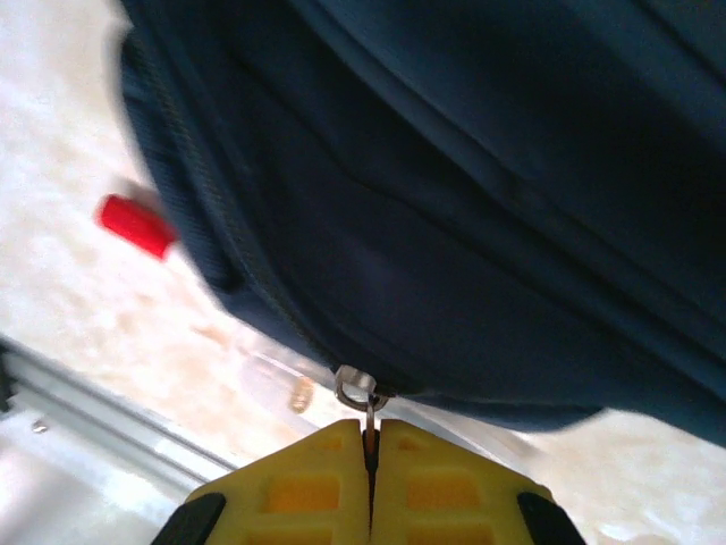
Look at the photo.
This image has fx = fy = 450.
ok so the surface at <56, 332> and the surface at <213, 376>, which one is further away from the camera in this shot The surface at <56, 332>
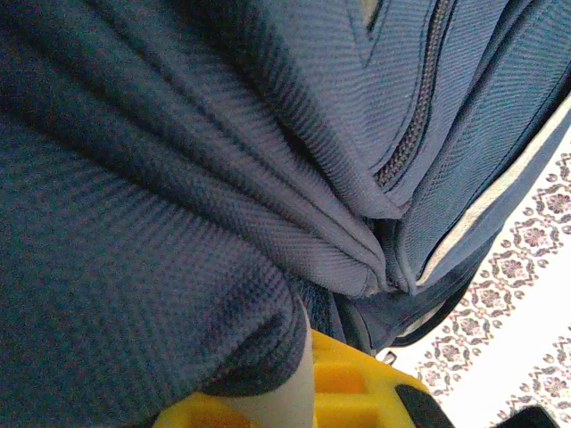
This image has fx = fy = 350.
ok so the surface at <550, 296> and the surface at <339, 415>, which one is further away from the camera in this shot The surface at <550, 296>
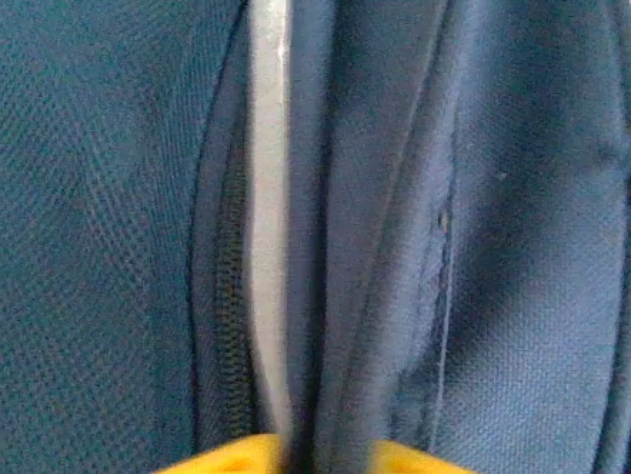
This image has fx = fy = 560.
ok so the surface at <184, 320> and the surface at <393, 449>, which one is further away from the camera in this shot The surface at <184, 320>
